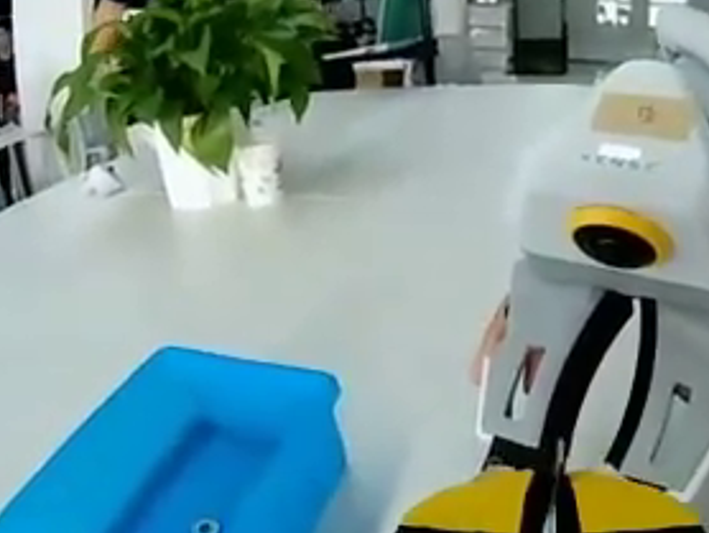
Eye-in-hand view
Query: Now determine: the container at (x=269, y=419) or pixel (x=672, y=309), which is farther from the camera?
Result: container at (x=269, y=419)
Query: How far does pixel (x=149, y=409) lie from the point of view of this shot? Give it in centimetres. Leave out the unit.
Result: 28.4
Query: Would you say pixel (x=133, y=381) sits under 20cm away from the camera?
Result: No.
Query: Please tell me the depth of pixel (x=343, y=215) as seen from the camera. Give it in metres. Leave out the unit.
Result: 0.630
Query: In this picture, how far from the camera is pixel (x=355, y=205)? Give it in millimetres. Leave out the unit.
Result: 662
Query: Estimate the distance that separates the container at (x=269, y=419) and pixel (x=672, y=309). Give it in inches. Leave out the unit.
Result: 8.4
